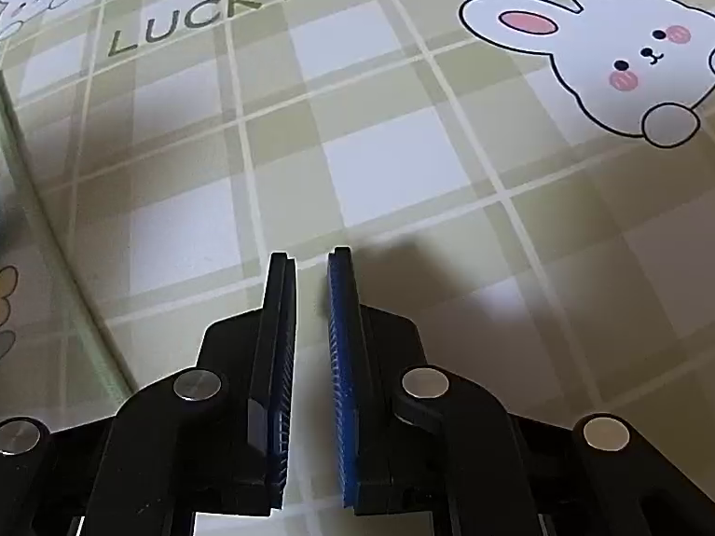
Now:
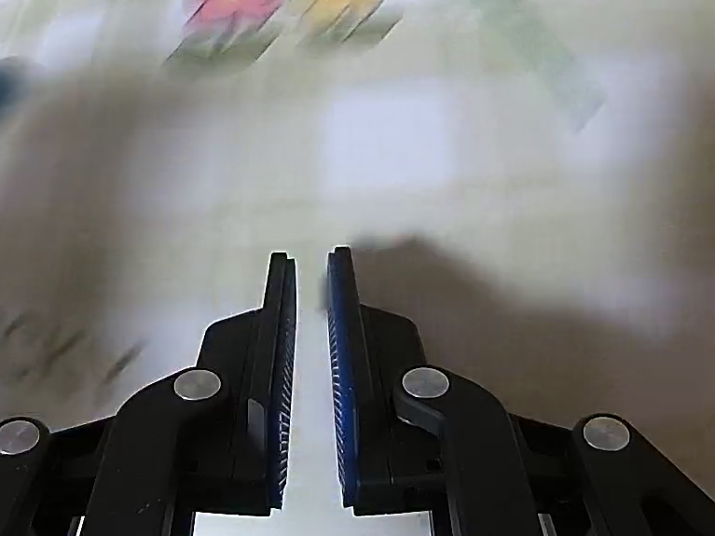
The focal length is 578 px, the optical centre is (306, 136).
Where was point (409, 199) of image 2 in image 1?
hidden
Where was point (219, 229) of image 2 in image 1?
out of view
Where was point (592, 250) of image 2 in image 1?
out of view
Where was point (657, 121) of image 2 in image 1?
hidden
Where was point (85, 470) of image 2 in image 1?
on the gripper
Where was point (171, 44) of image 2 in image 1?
out of view
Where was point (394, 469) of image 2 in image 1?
on the gripper
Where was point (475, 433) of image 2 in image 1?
on the gripper
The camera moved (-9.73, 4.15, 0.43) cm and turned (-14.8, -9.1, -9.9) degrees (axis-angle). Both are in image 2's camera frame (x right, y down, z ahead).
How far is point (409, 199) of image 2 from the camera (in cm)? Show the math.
Same point in image 1: hidden, so can't triangulate
Depth by eye ≈ 14.4 cm
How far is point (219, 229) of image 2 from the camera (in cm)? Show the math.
Same point in image 1: out of view, so can't triangulate
Depth by eye ≈ 15.6 cm
